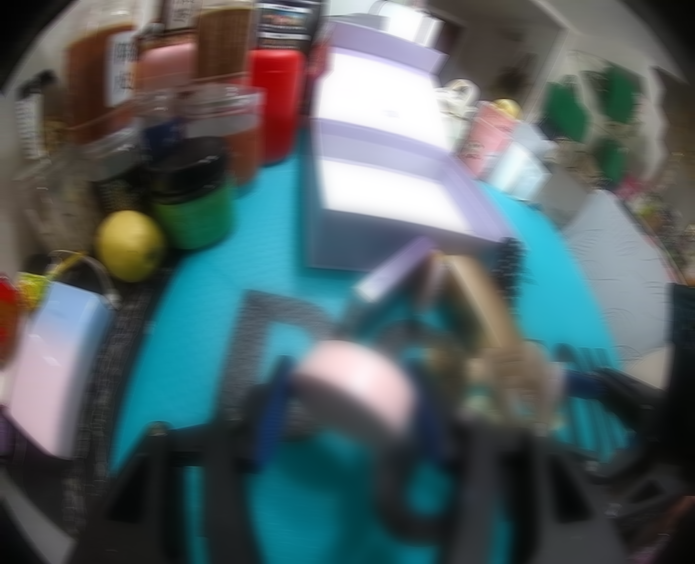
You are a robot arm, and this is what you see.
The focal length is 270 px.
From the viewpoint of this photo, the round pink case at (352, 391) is 8 centimeters away.
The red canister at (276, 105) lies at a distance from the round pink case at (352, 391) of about 31 centimeters.
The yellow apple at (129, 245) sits 14 centimeters from the camera.
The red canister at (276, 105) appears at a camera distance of 24 centimeters.
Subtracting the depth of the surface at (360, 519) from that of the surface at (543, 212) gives 158 centimeters.
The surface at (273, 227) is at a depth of 24 centimeters.
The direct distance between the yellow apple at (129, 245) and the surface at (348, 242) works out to 17 centimeters.
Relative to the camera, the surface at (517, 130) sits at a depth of 64 centimeters.
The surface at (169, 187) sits 15 centimeters from the camera.
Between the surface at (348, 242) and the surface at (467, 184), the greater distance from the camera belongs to the surface at (467, 184).
